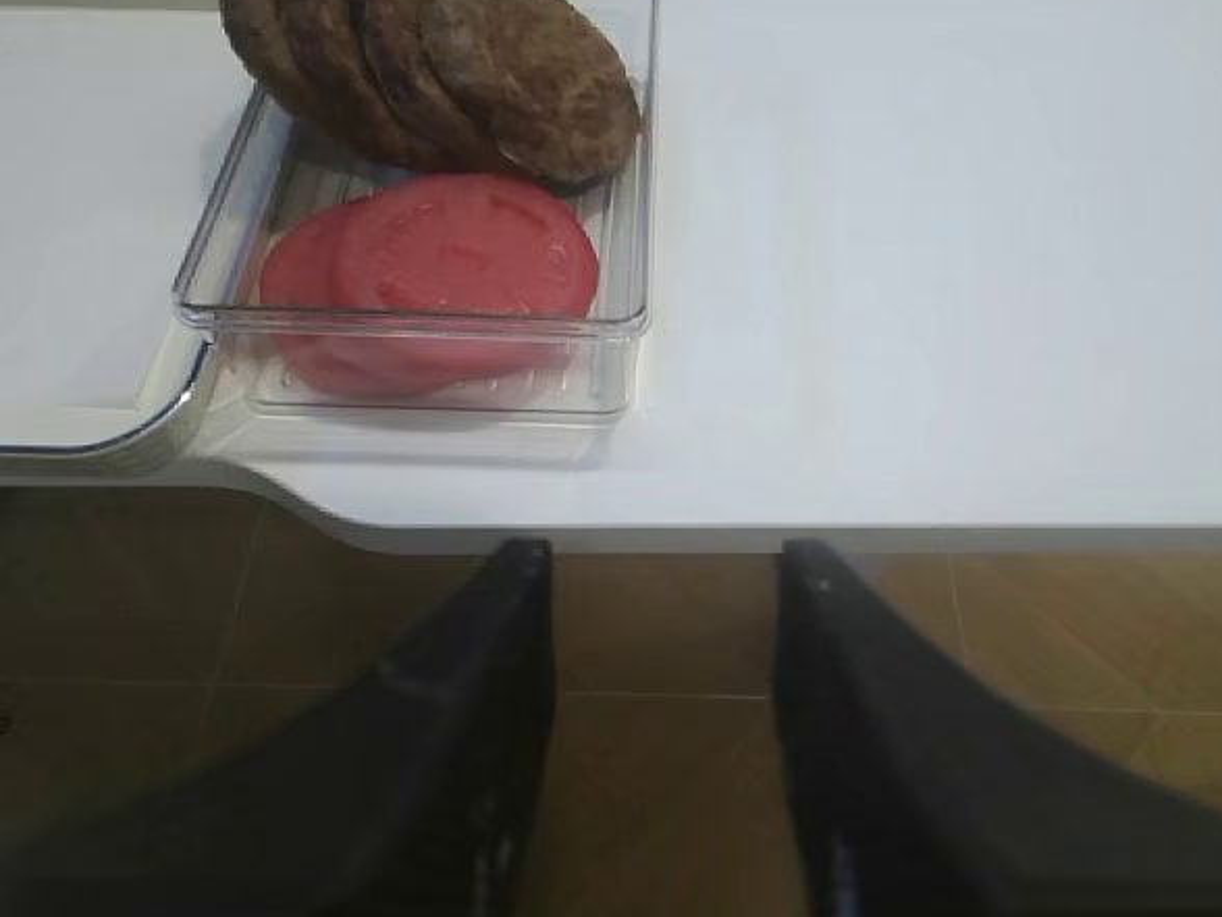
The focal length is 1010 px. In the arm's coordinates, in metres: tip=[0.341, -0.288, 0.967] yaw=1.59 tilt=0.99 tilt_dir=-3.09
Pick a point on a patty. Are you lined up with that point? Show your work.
Patty: at (514, 53)
Going straight down, the gripper lands at: (694, 874)
Gap right in the picture ≈ -0.058 m
Gap up in the picture ≈ 0.257 m
Picture right, in the arm's axes = (cos(yaw), sin(yaw)) = (cos(1.59), sin(1.59)) = (-0.019, 1.000)
Picture up, in the arm's axes = (-sin(yaw), cos(yaw)) = (-1.000, -0.019)
Move = gap right · picture right + gap up · picture up = -0.058 · (-0.019, 1.000) + 0.257 · (-1.000, -0.019) = (-0.256, -0.063) m
Goal = tip + move = (0.341, -0.288) + (-0.256, -0.063) = (0.085, -0.351) m
Distance to move = √((-0.256)² + (-0.063)²) = 0.264 m
Lined up (within 0.02 m)? 0.264 ≥ 0.02, so no
